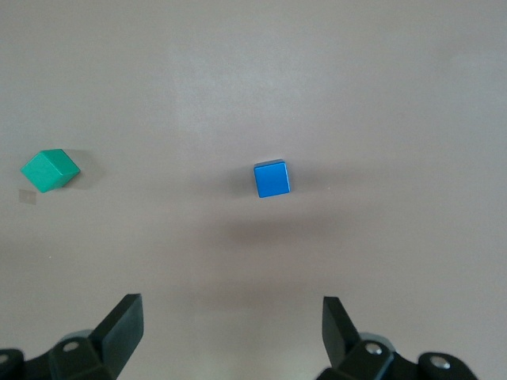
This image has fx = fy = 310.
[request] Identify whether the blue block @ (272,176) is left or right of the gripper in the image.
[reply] Looks like right.
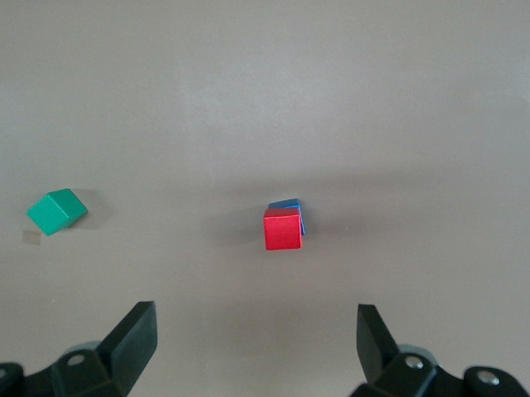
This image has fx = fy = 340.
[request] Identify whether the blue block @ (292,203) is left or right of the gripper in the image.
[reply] Looks like right.
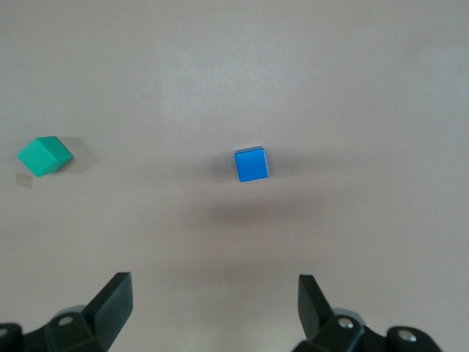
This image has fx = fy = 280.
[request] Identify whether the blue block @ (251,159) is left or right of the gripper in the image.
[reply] Looks like right.
